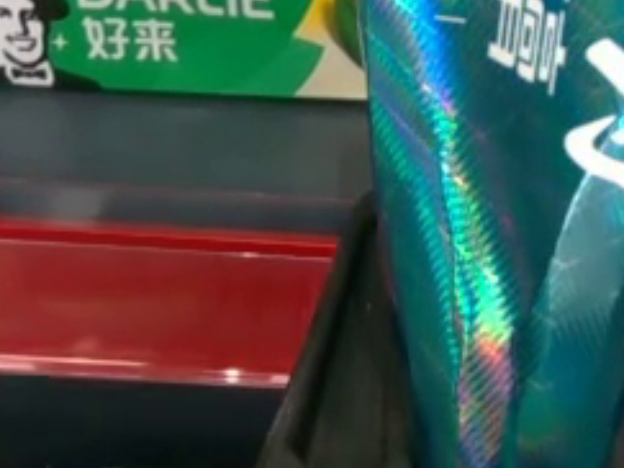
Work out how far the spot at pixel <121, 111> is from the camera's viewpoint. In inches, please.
10.0 inches
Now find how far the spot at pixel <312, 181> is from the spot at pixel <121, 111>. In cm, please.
6.4 centimetres
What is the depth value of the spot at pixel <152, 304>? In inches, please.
8.8 inches
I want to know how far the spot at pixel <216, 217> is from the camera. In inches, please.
8.8 inches
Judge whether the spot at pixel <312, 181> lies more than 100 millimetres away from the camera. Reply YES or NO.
YES
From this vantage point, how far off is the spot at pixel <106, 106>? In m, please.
0.256 metres
